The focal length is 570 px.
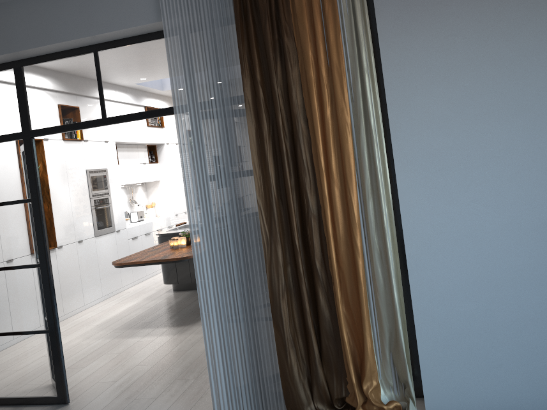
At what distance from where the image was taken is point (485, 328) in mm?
3468

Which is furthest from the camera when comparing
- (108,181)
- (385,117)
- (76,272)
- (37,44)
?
(108,181)

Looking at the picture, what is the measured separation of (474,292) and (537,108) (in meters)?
1.14

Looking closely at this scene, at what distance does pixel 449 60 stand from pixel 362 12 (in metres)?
0.59

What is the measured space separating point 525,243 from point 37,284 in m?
3.50

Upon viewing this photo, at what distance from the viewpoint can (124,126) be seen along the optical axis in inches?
375

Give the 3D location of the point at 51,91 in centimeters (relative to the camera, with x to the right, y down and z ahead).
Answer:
(-170, -87, 424)

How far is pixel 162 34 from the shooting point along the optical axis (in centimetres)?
398

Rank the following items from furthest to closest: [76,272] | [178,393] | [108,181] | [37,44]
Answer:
[108,181] > [76,272] > [178,393] > [37,44]

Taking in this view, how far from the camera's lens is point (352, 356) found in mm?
3553

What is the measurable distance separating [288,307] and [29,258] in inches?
86.5

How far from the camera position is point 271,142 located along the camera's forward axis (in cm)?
353

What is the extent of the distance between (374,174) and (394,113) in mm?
393

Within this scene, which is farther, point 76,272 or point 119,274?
point 119,274

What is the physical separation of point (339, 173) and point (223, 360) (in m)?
1.47

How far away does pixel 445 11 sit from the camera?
3.35 meters

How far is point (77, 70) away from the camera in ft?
13.7

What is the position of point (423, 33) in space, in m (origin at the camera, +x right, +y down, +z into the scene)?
(0.90, -1.03, 3.39)

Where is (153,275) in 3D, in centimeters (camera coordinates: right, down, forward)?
(-213, 125, 1004)

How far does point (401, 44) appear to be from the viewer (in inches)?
135

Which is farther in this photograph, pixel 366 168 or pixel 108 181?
pixel 108 181

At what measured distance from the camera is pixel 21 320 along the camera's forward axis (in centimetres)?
447

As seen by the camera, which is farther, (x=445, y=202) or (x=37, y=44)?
(x=37, y=44)
